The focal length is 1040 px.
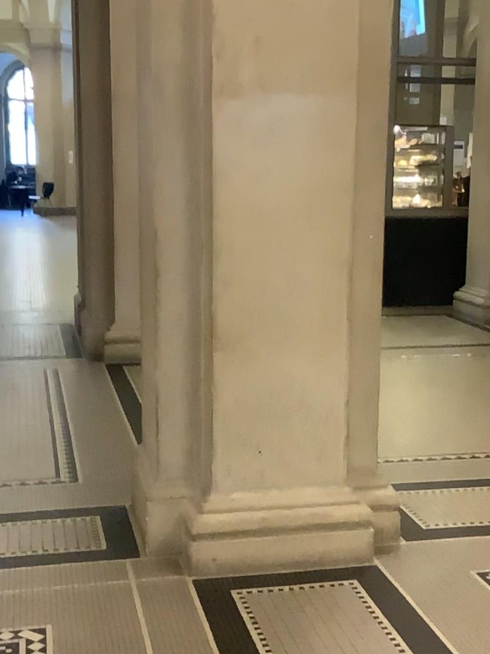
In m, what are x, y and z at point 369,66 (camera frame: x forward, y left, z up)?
(3.91, -0.47, 0.98)

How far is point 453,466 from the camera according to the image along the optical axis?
16.0 feet

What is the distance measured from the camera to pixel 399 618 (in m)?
3.47

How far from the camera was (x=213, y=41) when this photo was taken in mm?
3606

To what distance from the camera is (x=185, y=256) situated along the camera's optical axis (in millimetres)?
3778

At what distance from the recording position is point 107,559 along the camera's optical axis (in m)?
3.97

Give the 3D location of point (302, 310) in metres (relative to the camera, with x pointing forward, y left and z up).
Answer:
(3.83, -0.21, 0.06)

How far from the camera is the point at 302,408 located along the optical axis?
3910mm

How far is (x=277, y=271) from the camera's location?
149 inches

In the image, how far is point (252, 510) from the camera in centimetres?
389

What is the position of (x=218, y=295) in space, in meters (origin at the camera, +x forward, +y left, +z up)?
(3.76, 0.09, 0.11)

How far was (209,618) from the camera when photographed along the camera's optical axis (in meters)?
3.47
